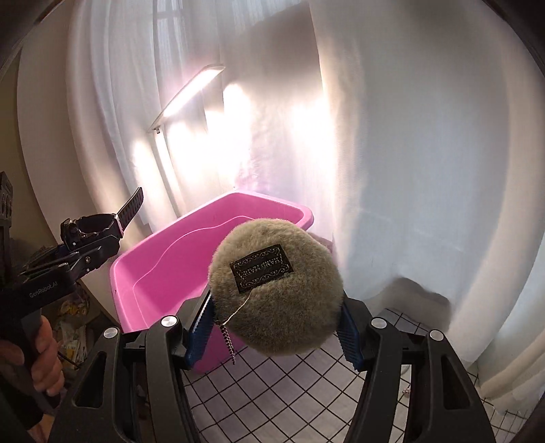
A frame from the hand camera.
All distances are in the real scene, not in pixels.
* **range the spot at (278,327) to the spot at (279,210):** 34.7 cm
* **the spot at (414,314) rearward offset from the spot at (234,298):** 23.9 cm
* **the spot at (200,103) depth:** 48.9 cm
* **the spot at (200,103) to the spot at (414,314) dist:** 73.8 cm
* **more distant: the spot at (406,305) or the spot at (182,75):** the spot at (182,75)
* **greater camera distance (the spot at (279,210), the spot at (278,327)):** the spot at (279,210)
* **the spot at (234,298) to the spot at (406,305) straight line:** 39.3 cm
